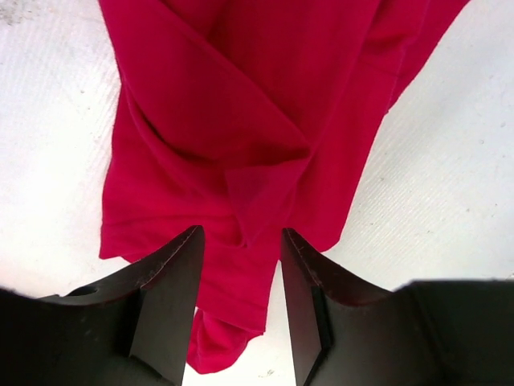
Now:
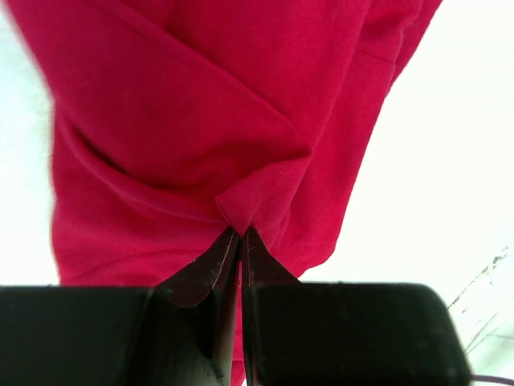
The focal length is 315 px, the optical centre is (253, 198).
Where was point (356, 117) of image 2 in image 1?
[364, 119]
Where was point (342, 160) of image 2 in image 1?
[349, 156]
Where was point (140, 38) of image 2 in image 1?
[193, 38]
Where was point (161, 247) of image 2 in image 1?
[187, 209]
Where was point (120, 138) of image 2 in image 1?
[168, 114]
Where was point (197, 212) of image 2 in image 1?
[220, 182]
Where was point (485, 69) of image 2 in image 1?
[495, 90]
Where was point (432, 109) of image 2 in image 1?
[440, 122]
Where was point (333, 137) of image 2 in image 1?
[343, 134]
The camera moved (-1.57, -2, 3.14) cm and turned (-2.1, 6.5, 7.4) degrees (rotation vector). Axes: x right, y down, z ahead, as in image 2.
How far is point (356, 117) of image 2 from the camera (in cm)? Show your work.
Same point in image 1: (364, 119)
Lens distortion: small
Without the rotation = (364, 119) rotated by (2.1, -6.5, -7.4) degrees = (315, 98)
Shift in x = 315 - 356 = -41 px
Pixels from centre = 315 - 253 = 62 px
Depth = (focal length * move right - pixels from centre * move ahead) / shift = (315 * (-1.57) - 62 * 3.14) / (-41) = (-494.55 - 194.68) / (-41) = -689.23 / (-41) = 16.8 cm
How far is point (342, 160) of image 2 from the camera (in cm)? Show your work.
Same point in image 1: (349, 156)
Lens distortion: small
Without the rotation = (349, 156) rotated by (2.1, -6.5, -7.4) degrees = (305, 136)
Shift in x = 305 - 342 = -37 px
Pixels from centre = 305 - 253 = 52 px
Depth = (focal length * move right - pixels from centre * move ahead) / shift = (315 * (-1.57) - 52 * 3.14) / (-37) = (-494.55 - 163.28) / (-37) = -657.83 / (-37) = 17.8 cm
